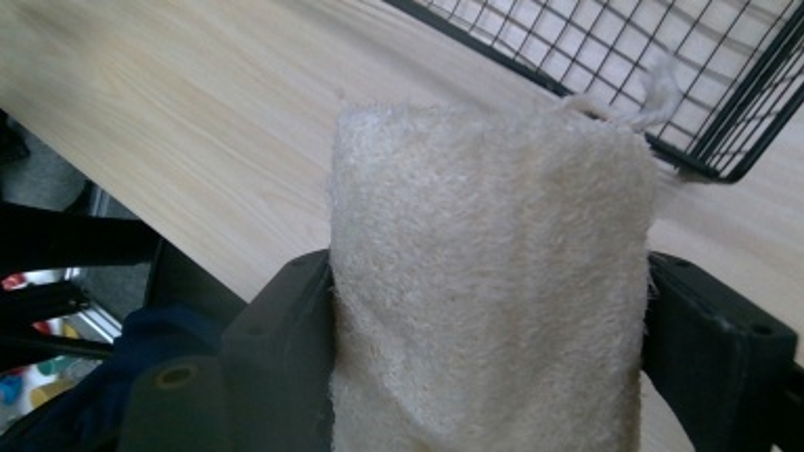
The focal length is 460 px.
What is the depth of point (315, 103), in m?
0.263
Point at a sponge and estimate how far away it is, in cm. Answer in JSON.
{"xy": [486, 314], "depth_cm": 7.1}
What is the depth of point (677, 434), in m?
0.219
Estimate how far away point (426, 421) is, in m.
0.077
